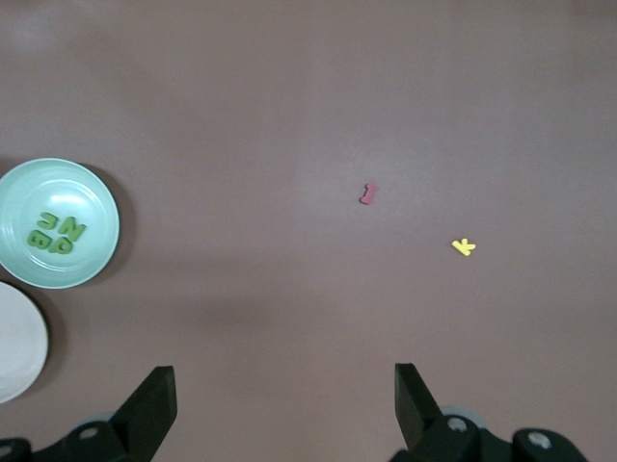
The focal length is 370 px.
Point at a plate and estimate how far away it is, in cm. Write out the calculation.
Pixel: (59, 211)
Edges: (59, 159), (59, 288)
Apparent size = 288 - 159 = 129 px
Physical size ≈ 19.8 cm
Depth = focal length × physical size / apparent size = 370 × 19.8 / 129 = 56.8 cm
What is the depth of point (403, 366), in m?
0.146
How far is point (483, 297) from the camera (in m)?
0.613
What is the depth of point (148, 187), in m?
0.589
